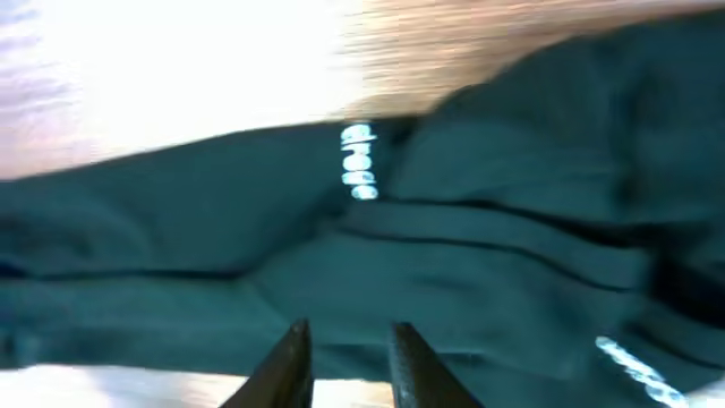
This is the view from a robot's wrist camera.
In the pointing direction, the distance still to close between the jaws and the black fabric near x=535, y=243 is 8.5cm.
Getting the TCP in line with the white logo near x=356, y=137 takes 0.2cm left and 2.5cm up.
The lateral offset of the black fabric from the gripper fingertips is 8.6cm right.
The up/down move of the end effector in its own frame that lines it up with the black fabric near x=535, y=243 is 2.2cm down.
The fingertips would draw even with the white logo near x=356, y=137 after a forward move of 10.8cm.
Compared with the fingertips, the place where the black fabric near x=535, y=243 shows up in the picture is higher.
